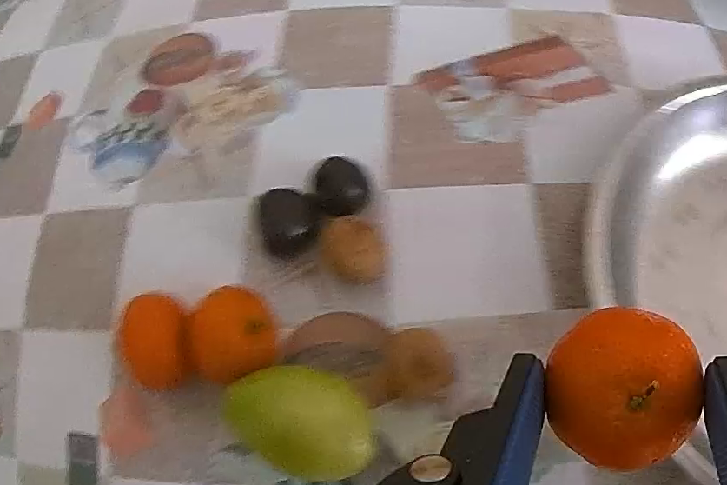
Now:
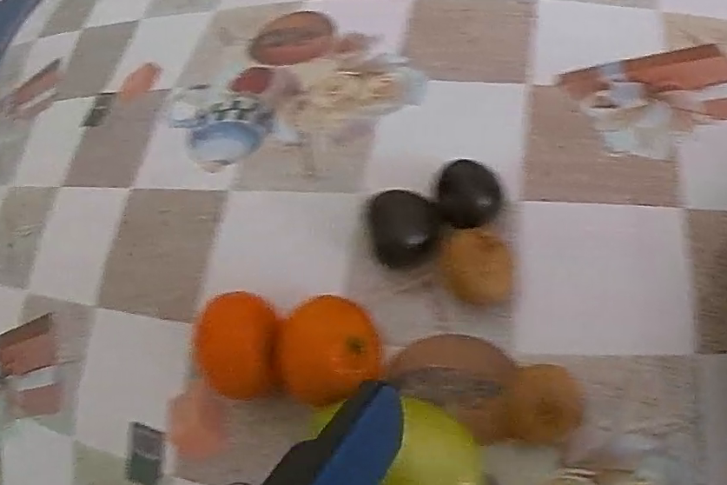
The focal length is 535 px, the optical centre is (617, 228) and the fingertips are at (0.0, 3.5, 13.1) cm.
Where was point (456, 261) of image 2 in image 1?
[335, 247]
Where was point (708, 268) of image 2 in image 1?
[558, 234]
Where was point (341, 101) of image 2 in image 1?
[227, 114]
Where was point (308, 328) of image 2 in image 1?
[214, 316]
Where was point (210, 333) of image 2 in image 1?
[129, 334]
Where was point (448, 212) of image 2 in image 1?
[325, 204]
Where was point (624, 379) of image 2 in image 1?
[488, 337]
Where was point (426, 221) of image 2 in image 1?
[306, 213]
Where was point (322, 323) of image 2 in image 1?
[225, 310]
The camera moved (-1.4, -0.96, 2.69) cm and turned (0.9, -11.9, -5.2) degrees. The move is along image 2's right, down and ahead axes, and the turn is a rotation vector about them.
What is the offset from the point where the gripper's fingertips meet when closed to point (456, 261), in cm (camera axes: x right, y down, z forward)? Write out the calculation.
Match in image 1: (335, 247)
Lens distortion: too large to triangulate
Estimated depth ≈ 17.2 cm
Right of the camera ≈ -5.4 cm
Down from the camera ≈ 1.1 cm
From the fingertips = (right, down, depth) - fingertips = (-5.4, 1.1, 17.2) - (0.0, 3.5, 13.1) = (-5.4, -2.4, 4.1) cm
Between the fingers? no
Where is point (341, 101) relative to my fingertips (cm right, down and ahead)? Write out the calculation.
Match in image 1: (227, 114)
Lens distortion: too large to triangulate
Estimated depth ≈ 21.6 cm
Right of the camera ≈ -12.6 cm
Down from the camera ≈ -5.8 cm
From the fingertips = (right, down, depth) - fingertips = (-12.6, -5.8, 21.6) - (0.0, 3.5, 13.1) = (-12.6, -9.3, 8.5) cm
Between the fingers? no
